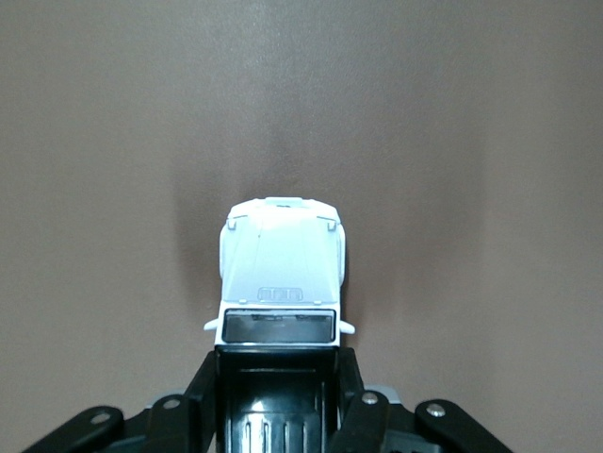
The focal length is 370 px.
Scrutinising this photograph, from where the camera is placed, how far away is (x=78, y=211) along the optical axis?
0.172 meters

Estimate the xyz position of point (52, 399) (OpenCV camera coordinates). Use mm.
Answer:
(-122, 82, 175)

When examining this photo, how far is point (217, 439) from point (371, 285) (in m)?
0.091

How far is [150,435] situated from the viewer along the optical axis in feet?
0.312

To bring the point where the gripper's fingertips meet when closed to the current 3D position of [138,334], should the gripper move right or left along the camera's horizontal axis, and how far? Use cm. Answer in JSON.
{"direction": "left", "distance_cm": 7.0}

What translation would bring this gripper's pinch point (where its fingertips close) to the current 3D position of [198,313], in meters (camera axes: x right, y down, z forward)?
(-0.040, -0.022, 0.010)

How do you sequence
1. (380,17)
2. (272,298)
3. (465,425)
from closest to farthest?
1. (465,425)
2. (272,298)
3. (380,17)

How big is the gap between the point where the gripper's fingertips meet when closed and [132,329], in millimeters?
75

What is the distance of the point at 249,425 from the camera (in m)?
0.125

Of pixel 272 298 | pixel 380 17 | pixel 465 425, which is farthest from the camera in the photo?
pixel 380 17

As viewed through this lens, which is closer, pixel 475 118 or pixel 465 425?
pixel 465 425

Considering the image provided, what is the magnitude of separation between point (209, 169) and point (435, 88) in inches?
4.38

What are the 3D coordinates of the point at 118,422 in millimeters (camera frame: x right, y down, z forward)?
(-55, 57, 107)

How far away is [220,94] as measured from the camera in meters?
0.168

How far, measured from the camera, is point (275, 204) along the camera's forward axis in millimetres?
151

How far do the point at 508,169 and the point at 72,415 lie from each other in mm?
240

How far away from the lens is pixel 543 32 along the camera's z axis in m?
0.162

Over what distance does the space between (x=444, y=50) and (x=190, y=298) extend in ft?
0.542

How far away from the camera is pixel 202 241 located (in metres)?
0.173

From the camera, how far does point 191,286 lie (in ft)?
0.570

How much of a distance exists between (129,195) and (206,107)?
0.179 ft

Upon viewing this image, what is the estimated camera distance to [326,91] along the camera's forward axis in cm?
16.8

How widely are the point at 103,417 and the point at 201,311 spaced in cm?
7.1

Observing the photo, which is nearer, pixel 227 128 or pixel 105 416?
pixel 105 416

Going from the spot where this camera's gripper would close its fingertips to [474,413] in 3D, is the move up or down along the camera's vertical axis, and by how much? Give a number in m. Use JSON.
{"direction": "down", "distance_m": 0.026}

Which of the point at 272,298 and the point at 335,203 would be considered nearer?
the point at 272,298

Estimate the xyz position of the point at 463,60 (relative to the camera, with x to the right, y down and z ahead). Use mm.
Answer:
(73, -78, 166)
